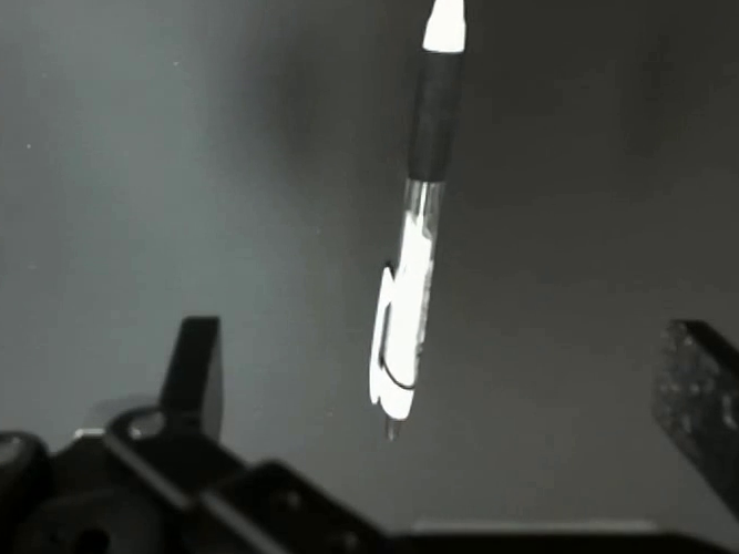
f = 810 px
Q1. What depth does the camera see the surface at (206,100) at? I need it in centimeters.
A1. 22.5 centimeters.

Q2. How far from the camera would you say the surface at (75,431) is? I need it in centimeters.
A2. Roughly 26.8 centimeters.

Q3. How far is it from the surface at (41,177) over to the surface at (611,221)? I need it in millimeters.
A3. It's about 169 millimeters.

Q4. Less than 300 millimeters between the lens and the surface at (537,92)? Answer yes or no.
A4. Yes

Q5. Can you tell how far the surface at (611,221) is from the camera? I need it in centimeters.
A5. Roughly 24.8 centimeters from the viewpoint.

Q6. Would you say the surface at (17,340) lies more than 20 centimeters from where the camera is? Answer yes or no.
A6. Yes

